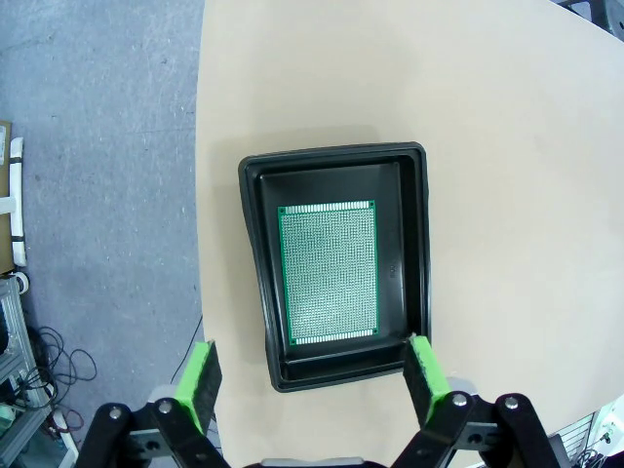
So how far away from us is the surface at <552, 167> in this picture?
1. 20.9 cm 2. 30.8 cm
2
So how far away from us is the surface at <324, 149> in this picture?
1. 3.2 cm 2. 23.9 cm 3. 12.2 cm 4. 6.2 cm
2
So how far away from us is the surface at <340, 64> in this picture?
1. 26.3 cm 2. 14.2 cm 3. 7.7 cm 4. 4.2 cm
1
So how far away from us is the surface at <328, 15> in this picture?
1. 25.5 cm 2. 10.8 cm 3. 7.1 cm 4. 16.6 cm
1
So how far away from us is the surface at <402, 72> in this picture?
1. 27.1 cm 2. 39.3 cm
1
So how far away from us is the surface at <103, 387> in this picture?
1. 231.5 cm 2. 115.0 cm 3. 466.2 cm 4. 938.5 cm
2
